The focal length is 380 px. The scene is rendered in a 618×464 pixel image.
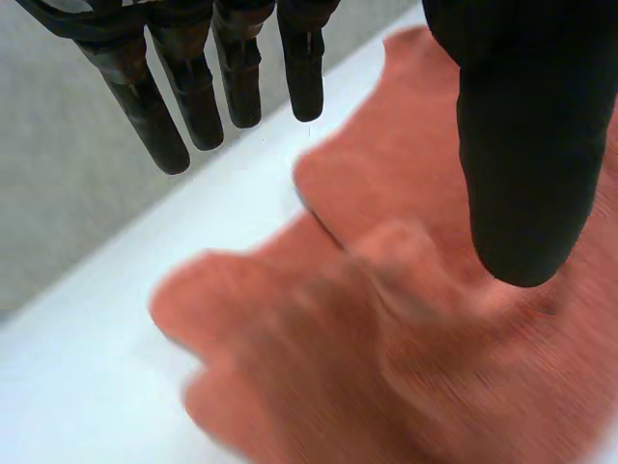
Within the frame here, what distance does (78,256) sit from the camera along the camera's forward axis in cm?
65.6

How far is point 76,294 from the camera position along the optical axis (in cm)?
53.5

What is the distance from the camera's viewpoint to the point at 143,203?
2.263 feet

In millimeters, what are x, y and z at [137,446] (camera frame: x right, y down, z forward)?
(-122, 149, 266)

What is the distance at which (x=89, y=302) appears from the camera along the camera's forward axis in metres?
0.493

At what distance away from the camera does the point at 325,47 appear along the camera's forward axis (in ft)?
2.611

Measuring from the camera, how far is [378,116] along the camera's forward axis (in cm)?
47.4

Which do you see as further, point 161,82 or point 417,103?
point 161,82

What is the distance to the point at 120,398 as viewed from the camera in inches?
12.37

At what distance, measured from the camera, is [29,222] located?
0.609 m

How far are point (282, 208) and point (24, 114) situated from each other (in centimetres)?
45.2

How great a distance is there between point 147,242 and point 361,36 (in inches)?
24.97

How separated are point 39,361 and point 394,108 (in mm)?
523

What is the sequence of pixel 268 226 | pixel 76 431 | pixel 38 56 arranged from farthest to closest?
pixel 38 56 > pixel 268 226 > pixel 76 431

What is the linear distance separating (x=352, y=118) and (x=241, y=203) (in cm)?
18.1

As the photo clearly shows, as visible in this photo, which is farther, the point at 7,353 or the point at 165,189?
the point at 165,189

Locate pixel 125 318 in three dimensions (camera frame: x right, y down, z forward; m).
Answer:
(-0.201, 0.091, 0.410)

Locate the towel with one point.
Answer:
(386, 367)
